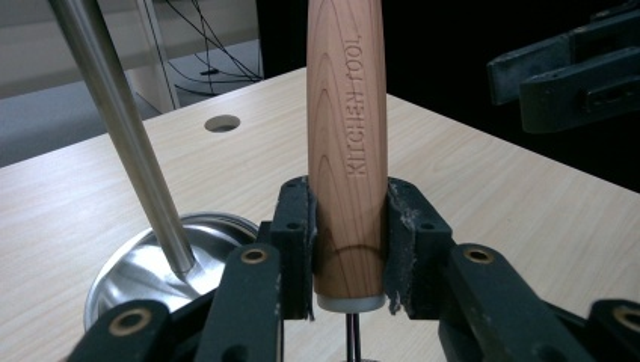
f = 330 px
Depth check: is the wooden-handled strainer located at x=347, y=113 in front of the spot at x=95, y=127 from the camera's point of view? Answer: Yes.
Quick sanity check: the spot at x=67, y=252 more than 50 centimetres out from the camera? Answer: No.
